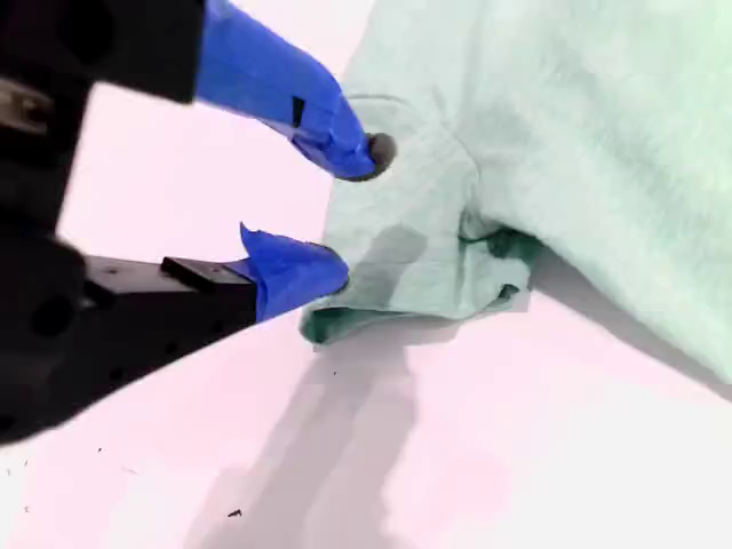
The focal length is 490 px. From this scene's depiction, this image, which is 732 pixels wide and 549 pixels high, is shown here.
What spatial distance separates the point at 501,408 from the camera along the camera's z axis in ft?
0.47

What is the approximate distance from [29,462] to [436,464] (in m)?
0.23

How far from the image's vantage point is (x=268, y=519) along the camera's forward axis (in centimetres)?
16.1

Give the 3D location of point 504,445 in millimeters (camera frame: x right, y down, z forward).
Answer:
(31, 54, 135)

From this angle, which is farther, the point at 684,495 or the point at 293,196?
the point at 293,196

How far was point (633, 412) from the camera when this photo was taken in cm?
12.5

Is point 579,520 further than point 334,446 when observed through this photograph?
No

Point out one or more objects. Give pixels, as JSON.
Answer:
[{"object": "bunched sleeve", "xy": [400, 276]}]

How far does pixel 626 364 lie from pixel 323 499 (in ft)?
0.33

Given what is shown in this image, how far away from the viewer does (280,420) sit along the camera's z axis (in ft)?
0.60

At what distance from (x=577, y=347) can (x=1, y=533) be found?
27.2 cm

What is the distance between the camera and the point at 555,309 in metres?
0.15

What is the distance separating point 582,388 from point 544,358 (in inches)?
0.54

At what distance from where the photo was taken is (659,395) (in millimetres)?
124

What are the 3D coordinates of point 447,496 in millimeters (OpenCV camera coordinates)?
(15, 69, 135)

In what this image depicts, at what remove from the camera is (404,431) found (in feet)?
0.50

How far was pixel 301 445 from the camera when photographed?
0.17 meters

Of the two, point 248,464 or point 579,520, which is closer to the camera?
point 579,520
